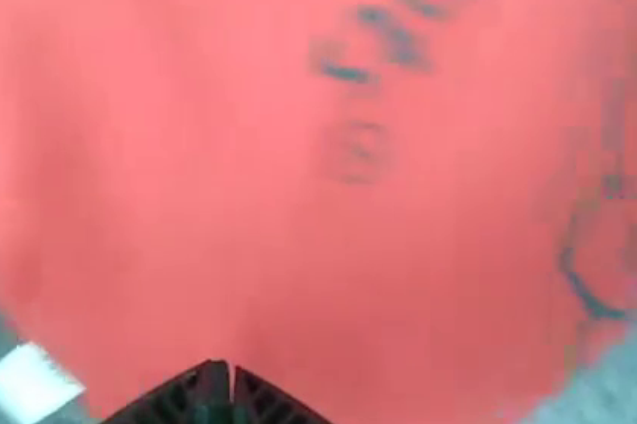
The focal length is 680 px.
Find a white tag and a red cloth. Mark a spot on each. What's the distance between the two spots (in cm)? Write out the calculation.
White tag: pixel (29, 382), depth ≈ 16.5 cm
Red cloth: pixel (152, 136), depth ≈ 14.5 cm
Difference in the image plane ≈ 6.4 cm
Depth difference = 16.5 - 14.5 = 2.0 cm
Distance = √(difference in the image plane² + depth difference²) = √(6.4² + 2.0²) = 6.7 cm
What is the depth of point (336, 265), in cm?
15.4
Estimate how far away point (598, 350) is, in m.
0.161
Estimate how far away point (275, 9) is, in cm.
13.7
